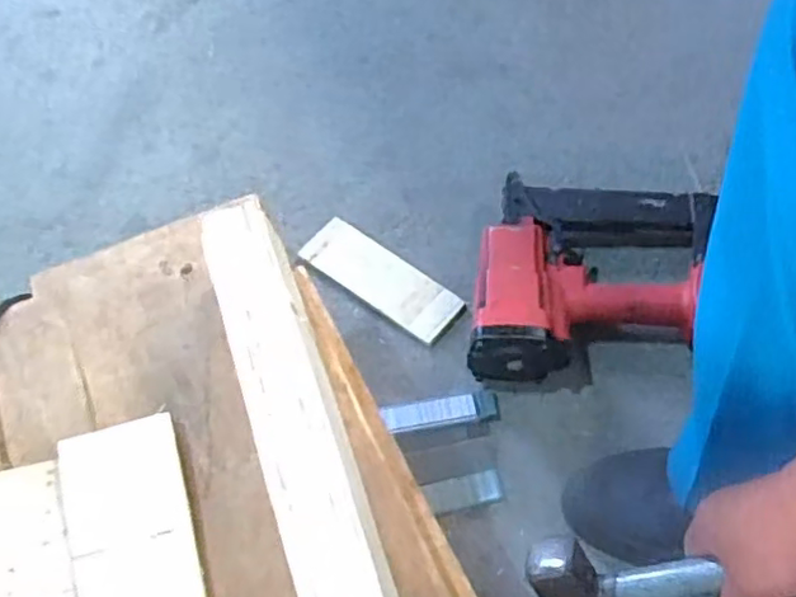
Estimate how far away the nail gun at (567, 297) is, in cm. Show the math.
Opposite edges: (475, 281), (700, 281)
Physical size: about 22.5 cm
Apparent size = 700 - 475 = 225 px
Focal length: about 770 px
Distance from the camera = focal length * physical size / apparent size = 770 * 22.5 / 225 = 77.0 cm
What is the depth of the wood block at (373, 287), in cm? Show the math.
Opposite edges: (315, 234), (449, 325)
Physical size: about 17.0 cm
Apparent size = sqrt((449 - 315)^2 + (325 - 234)^2) = 162 px
Distance from the camera = focal length * physical size / apparent size = 770 * 17.0 / 162 = 80.8 cm
